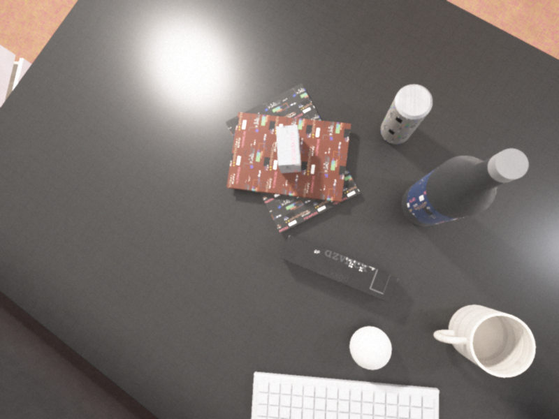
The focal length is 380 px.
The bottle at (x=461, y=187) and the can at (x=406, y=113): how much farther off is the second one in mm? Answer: roughly 108 millimetres
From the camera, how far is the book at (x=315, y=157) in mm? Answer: roughly 663 millimetres
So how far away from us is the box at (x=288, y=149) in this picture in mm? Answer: roughly 610 millimetres
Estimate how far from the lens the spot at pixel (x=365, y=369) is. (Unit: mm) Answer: roughly 639 millimetres
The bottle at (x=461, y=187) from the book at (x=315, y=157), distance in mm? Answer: roughly 275 millimetres
